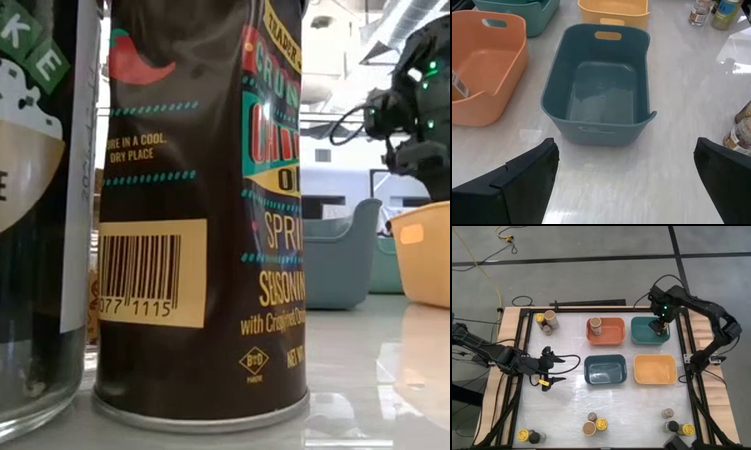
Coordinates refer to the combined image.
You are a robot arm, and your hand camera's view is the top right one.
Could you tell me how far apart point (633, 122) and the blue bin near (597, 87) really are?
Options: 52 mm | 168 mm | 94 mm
94 mm
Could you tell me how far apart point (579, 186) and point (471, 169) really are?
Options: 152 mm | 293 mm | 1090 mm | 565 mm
152 mm
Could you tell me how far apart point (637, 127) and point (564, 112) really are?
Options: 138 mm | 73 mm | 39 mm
138 mm
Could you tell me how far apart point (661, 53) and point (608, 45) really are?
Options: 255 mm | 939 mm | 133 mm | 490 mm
133 mm
